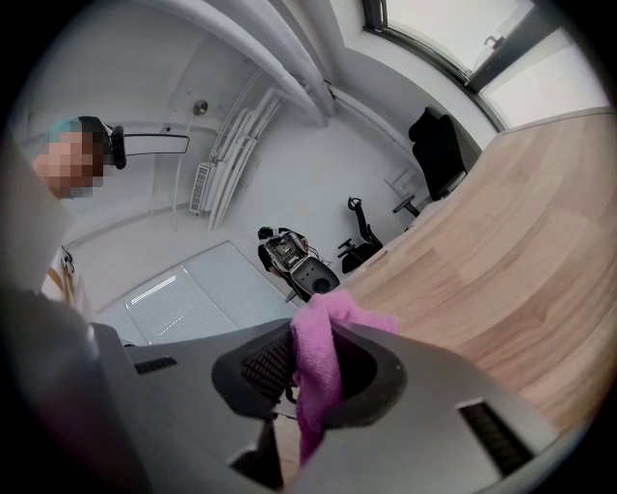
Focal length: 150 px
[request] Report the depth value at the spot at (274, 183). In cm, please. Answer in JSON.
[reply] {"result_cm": 234.3}
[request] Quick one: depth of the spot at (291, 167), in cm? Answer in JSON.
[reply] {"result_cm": 213.3}
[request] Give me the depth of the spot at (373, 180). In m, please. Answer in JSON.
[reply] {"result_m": 1.772}
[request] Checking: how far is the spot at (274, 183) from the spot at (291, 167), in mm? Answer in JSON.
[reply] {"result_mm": 425}
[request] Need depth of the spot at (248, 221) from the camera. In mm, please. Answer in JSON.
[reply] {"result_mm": 2841}
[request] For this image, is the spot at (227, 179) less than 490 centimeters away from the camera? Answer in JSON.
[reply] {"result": true}
